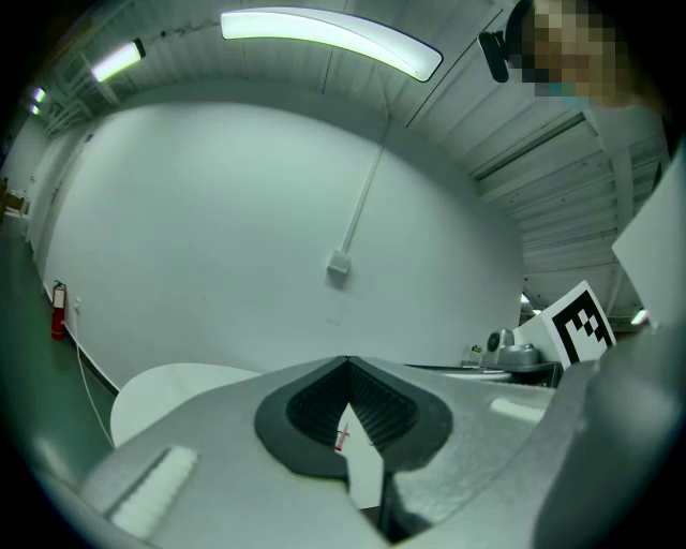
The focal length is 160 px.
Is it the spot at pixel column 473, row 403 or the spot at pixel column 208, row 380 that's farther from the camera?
The spot at pixel column 208, row 380 is the farther one.
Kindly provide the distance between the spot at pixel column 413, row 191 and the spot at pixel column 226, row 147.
approx 43.1 inches
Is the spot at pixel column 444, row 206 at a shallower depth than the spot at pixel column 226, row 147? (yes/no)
No
